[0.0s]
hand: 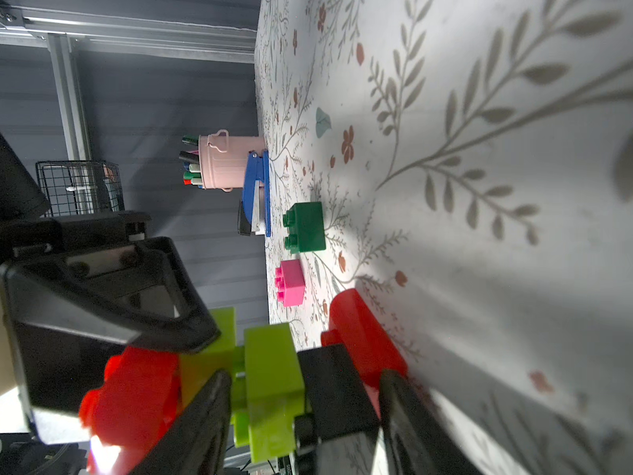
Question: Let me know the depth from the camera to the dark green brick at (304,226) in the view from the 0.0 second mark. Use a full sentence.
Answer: Along the camera's viewing axis, the dark green brick at (304,226) in the view from the 0.0 second mark is 18.0 cm out.

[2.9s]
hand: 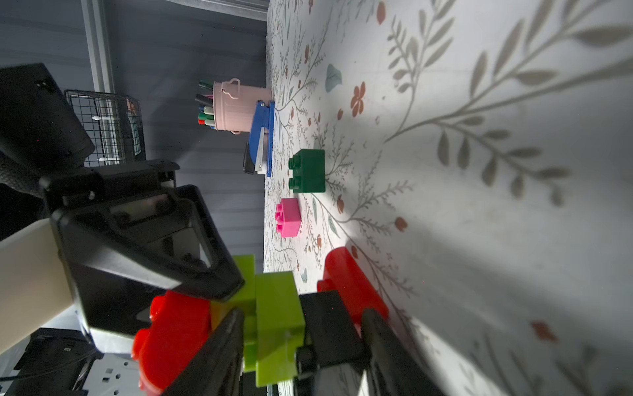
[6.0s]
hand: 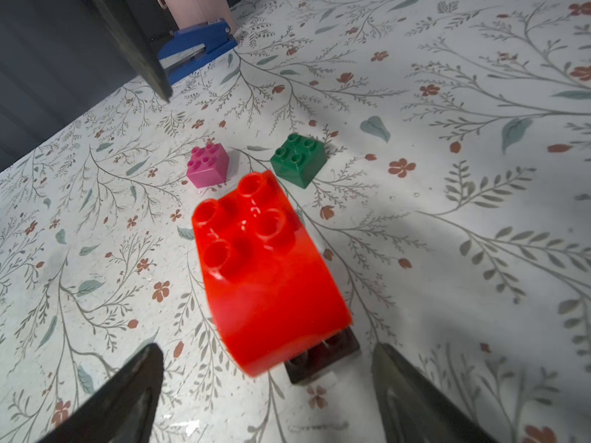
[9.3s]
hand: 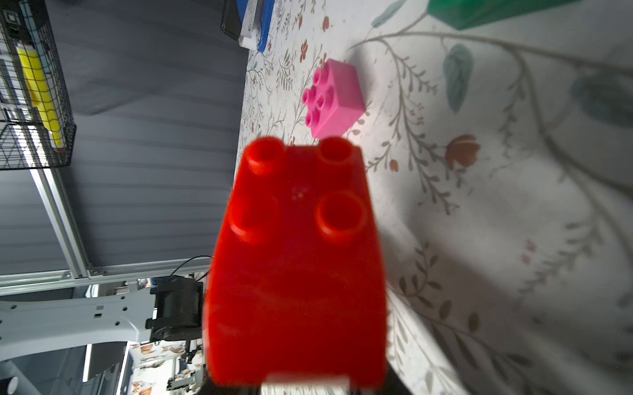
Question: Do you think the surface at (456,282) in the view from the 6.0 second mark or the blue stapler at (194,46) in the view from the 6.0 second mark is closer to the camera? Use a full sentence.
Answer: Comparing the surface at (456,282) in the view from the 6.0 second mark with the blue stapler at (194,46) in the view from the 6.0 second mark, the nearer to the camera is the surface at (456,282) in the view from the 6.0 second mark.

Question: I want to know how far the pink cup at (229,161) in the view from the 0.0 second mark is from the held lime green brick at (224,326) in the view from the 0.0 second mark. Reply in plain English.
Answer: Straight-line distance, the pink cup at (229,161) in the view from the 0.0 second mark to the held lime green brick at (224,326) in the view from the 0.0 second mark: 40.5 cm.

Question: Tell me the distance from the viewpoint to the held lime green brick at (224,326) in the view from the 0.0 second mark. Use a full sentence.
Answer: The held lime green brick at (224,326) in the view from the 0.0 second mark appears at a camera distance of 10.9 cm.

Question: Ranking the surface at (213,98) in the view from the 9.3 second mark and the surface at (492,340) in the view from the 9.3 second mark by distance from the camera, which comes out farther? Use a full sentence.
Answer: Comparing how far the surface at (213,98) in the view from the 9.3 second mark and the surface at (492,340) in the view from the 9.3 second mark are from the camera, the farther is the surface at (213,98) in the view from the 9.3 second mark.

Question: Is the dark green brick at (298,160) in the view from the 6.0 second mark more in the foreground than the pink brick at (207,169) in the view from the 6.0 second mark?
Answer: yes

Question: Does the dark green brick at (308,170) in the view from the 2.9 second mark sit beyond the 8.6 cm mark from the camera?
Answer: yes

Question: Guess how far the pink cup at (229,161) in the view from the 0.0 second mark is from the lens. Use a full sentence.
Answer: The distance between the camera and the pink cup at (229,161) in the view from the 0.0 second mark comes out to 46.3 cm.

